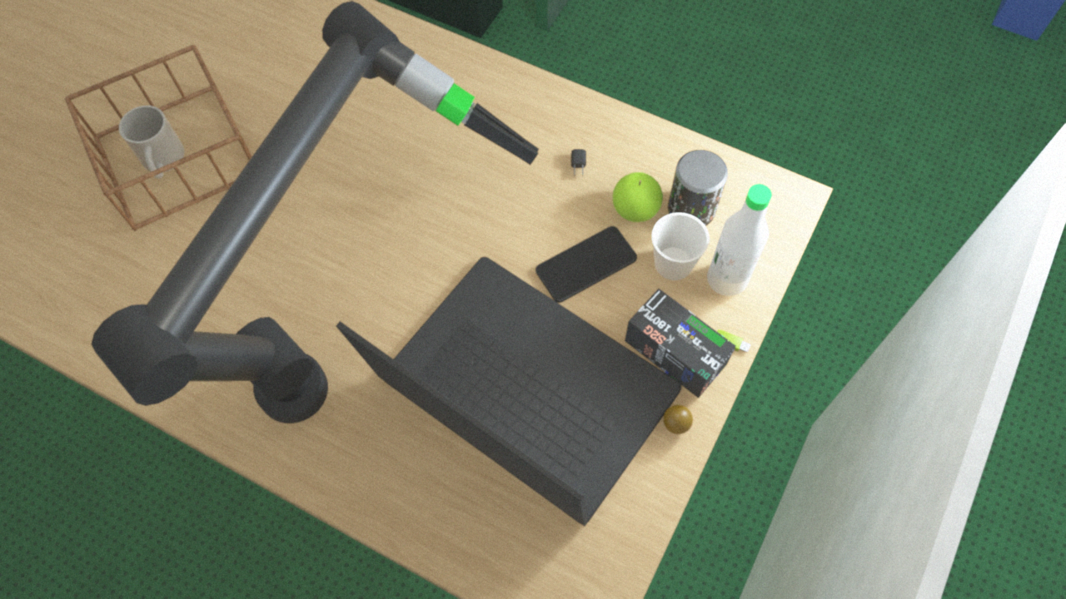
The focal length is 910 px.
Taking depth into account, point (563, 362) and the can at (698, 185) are 0.31m apart.
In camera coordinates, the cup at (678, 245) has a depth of 1.36m.
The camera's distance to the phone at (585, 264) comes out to 1.35m.
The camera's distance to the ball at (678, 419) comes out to 1.22m.
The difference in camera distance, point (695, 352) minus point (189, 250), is 0.20m.
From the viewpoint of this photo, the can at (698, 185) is 1.29m away.
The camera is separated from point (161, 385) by 0.96m.
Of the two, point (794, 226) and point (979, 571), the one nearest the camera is point (794, 226).
